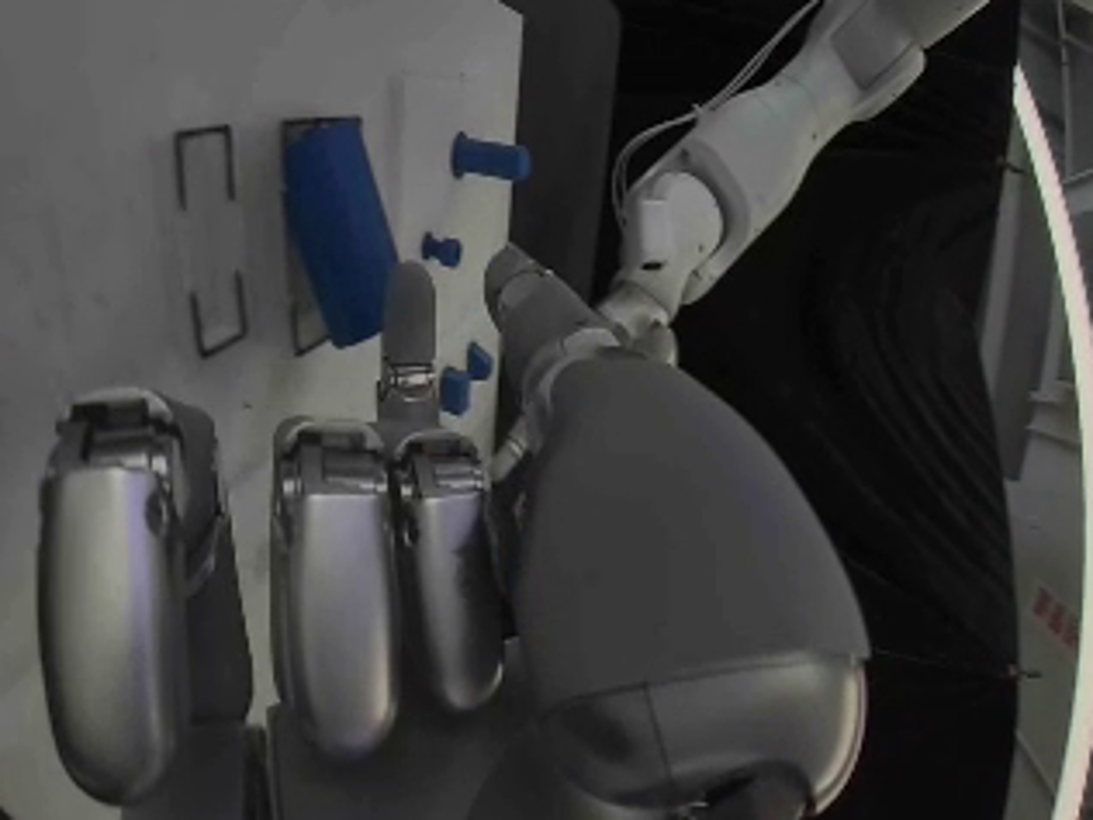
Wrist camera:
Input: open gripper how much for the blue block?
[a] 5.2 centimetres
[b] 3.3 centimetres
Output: [b] 3.3 centimetres
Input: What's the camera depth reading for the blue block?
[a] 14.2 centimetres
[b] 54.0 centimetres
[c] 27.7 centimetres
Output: [a] 14.2 centimetres
